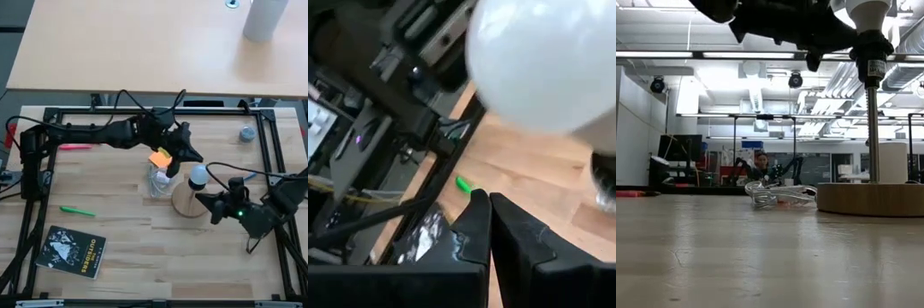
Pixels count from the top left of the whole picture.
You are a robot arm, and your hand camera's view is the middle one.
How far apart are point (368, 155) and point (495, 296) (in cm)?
66.7

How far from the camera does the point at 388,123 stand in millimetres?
945

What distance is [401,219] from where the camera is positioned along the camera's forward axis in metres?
0.730

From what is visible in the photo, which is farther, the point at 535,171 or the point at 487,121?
the point at 487,121

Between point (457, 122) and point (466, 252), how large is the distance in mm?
684

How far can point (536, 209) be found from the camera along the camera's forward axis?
0.432m

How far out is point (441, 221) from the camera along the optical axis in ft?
1.933

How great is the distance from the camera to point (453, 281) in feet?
0.114

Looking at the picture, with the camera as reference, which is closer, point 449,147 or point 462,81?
point 462,81

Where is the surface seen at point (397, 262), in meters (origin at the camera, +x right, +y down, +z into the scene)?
(-0.134, 0.228, 0.606)

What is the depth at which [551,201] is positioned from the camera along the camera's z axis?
41.6 centimetres

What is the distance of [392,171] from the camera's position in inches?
129.69

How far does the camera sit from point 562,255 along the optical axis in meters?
0.061

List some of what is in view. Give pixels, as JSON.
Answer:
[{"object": "bulb", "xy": [565, 55]}]

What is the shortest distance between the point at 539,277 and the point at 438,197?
63.2 centimetres

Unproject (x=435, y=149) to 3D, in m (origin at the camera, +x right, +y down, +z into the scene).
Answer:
(-0.062, -0.011, 0.682)

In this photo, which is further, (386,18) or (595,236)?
(595,236)

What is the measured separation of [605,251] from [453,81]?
27.1cm
